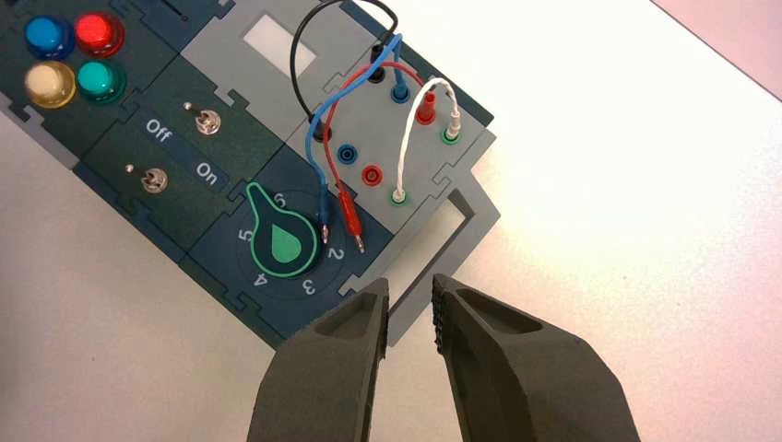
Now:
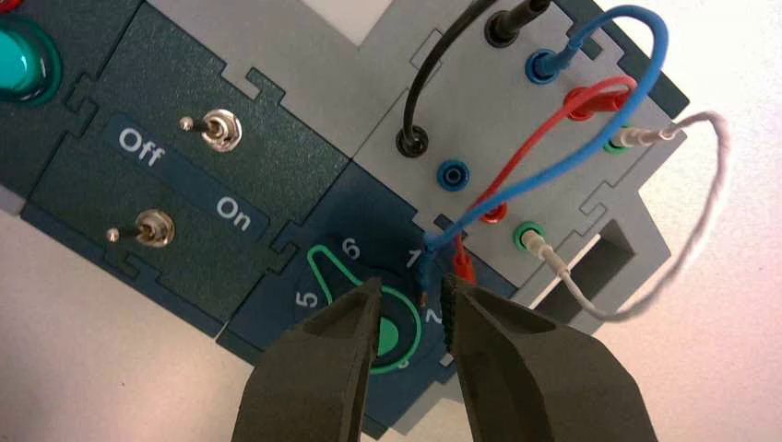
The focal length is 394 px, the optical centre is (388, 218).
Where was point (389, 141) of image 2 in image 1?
[309, 132]
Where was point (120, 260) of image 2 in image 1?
[127, 202]
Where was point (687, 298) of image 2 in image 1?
[569, 301]
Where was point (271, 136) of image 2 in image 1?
[237, 127]
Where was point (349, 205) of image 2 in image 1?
[280, 171]
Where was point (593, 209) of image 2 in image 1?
[441, 180]
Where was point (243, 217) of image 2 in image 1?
[213, 176]
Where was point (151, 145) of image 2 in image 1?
[165, 129]
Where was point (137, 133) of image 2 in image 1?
[158, 122]
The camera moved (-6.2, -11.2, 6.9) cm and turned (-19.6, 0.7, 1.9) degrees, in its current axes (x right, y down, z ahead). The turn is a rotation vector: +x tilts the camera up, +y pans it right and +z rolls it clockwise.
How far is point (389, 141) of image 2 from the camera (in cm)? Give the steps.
Same point in image 1: (309, 132)
Lens distortion: small
Corrected for the turn = (309, 132) rotated by (19.6, -0.7, -1.9) degrees = (286, -24)
Parallax in y = -24 − 141 = -165 px
Pixels from centre = -24 − 218 = -242 px
Depth = (focal length × move down − pixels from centre × move ahead) / parallax = (394 × (-11.2) − (-242) × 6.9) / (-165) = (-4412.8 − (-1669.8)) / (-165) = -2743 / (-165) = 16.6 cm
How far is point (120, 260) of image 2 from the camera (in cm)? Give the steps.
Same point in image 1: (127, 202)
Lens distortion: small
Corrected for the turn = (127, 202) rotated by (19.6, -0.7, -1.9) degrees = (98, 69)
Parallax in y = 69 − 260 = -191 px
Pixels from centre = 69 − 218 = -149 px
Depth = (focal length × move down − pixels from centre × move ahead) / parallax = (394 × (-11.2) − (-149) × 6.9) / (-191) = (-4412.8 − (-1028.1)) / (-191) = -3384.7 / (-191) = 17.7 cm
